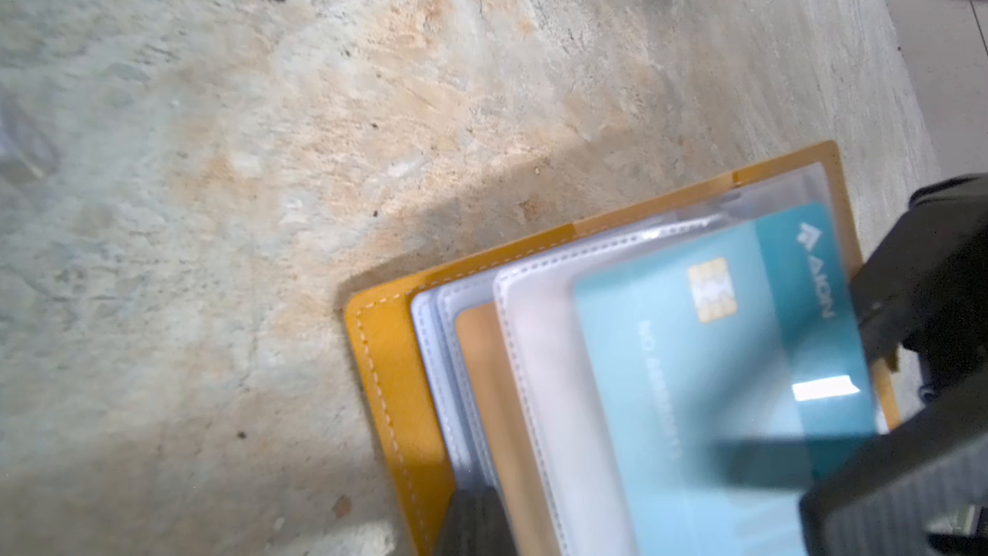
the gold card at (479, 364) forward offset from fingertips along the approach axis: 1.0 centimeters
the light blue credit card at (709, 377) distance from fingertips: 5.8 centimeters
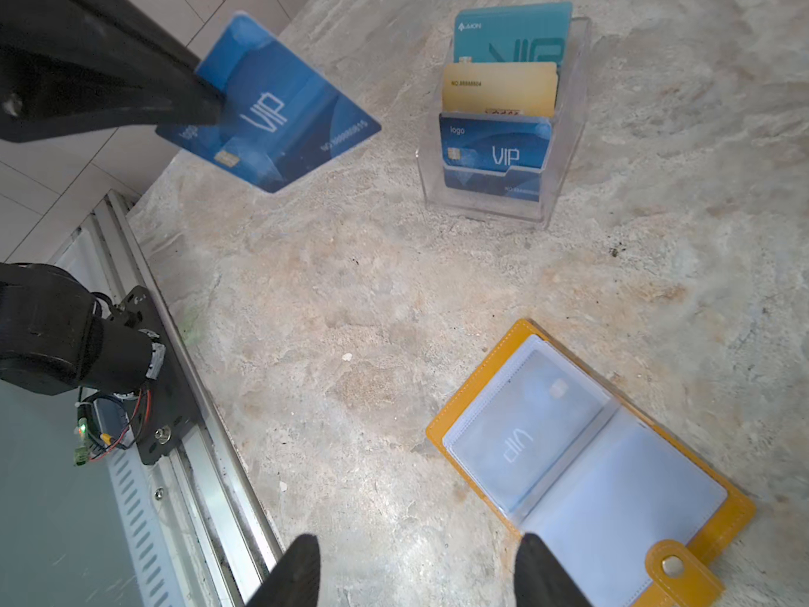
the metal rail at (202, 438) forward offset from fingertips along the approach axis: 23.8 centimeters
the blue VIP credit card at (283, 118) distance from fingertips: 14.4 centimeters
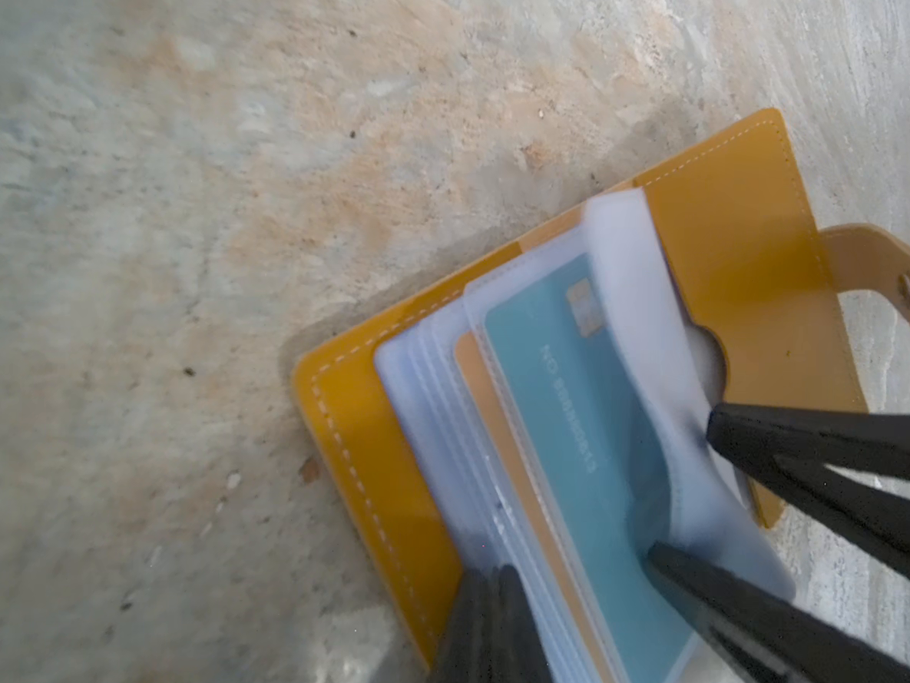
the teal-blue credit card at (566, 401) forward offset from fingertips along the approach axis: 2.5 centimeters
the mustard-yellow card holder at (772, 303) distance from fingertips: 11.5 centimeters
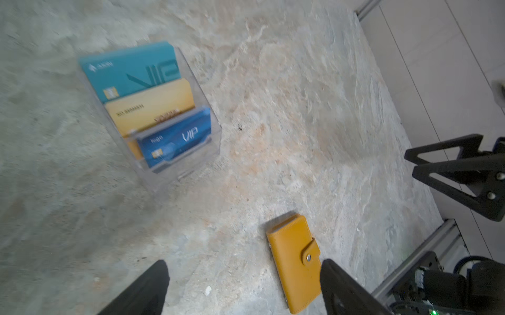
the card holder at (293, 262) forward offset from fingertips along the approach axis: 10.7 centimeters
